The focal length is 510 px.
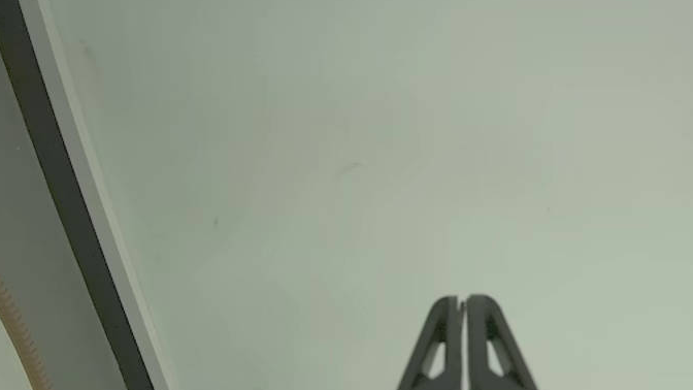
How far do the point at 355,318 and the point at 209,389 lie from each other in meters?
0.272

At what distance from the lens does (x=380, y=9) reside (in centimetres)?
54.8

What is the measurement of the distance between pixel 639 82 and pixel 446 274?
321 millimetres

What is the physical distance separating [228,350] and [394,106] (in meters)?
0.429

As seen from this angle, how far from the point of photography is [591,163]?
0.552 m

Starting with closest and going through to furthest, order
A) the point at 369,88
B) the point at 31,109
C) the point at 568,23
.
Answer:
the point at 568,23 → the point at 369,88 → the point at 31,109

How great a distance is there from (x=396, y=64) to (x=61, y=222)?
471 millimetres

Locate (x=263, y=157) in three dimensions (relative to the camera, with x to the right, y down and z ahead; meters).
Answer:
(-0.092, -0.042, 0.632)

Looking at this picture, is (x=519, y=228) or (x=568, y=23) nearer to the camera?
(x=568, y=23)

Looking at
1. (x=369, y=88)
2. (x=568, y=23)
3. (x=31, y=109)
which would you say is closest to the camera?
(x=568, y=23)

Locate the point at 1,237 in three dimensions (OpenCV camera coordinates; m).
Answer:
(-0.375, 0.051, 0.627)

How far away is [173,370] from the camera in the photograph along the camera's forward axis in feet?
2.576

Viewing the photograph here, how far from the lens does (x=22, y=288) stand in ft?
2.119

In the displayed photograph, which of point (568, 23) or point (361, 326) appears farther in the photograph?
point (361, 326)

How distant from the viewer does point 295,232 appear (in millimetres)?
660

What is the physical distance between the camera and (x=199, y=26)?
1.950 ft

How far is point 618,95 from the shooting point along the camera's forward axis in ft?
1.711

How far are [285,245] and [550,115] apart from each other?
0.362 m

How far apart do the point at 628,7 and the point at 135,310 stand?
71.5 centimetres

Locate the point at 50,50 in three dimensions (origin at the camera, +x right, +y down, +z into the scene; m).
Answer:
(-0.311, -0.151, 0.628)

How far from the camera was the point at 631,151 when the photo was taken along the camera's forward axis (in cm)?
53.8

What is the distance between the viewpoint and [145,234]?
2.315ft
